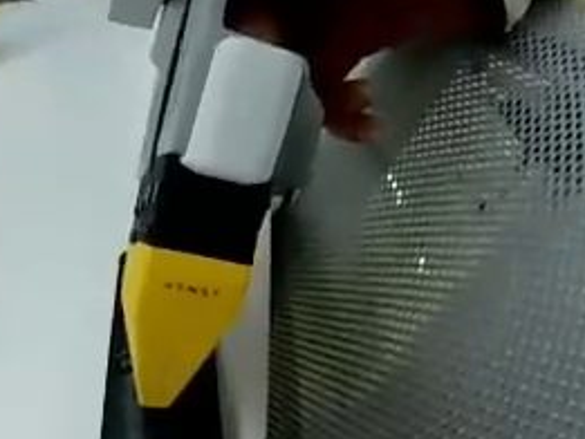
How far does the point at (21, 128) lie from the point of view of this shot?
Options: 13 in | 19 in | 40 in | 28 in
13 in
What's the camera depth reading for the point at (79, 408)?
Options: 3 in | 5 in
5 in
Is the point at (70, 417) more distant from the camera than 13 in?
Options: Yes | No
No
Determine the distance from the point at (155, 278) to the point at (70, 417).
Options: 7 in | 3 in | 11 in | 4 in
3 in
Give me the depth of the point at (155, 278).
Options: 4 in | 9 in
4 in
Estimate the distance from the camera to the point at (200, 1).
Options: 4 in | 2 in | 1 in
4 in
how far away is the point at (258, 54) from the camera in this shot
(in inches) Round it.
4 in
Would you say the point at (19, 381) sits under 10 in away from the camera?
Options: No | Yes
Yes
